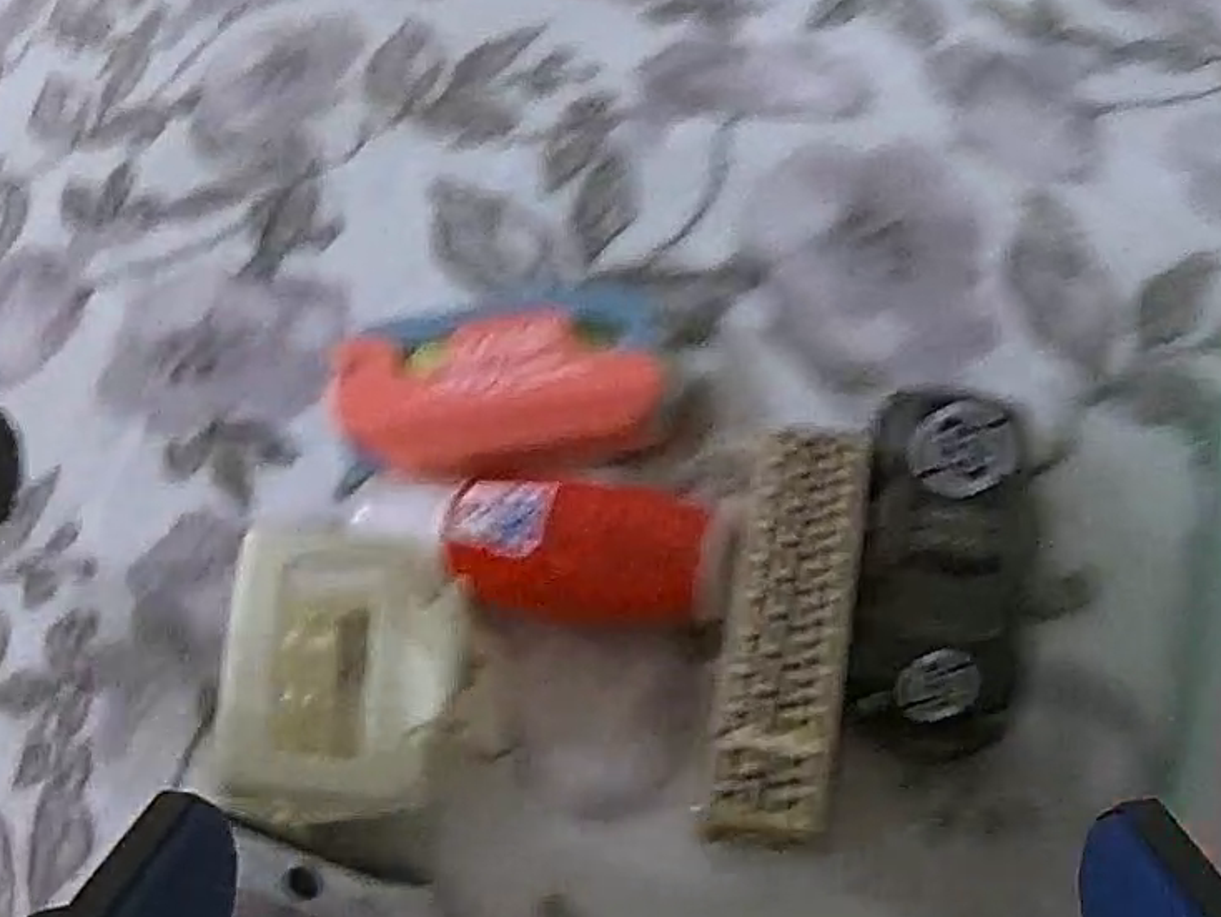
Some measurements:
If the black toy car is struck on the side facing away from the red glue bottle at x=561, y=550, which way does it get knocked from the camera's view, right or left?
Left.
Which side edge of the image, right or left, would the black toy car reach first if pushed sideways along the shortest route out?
Right.
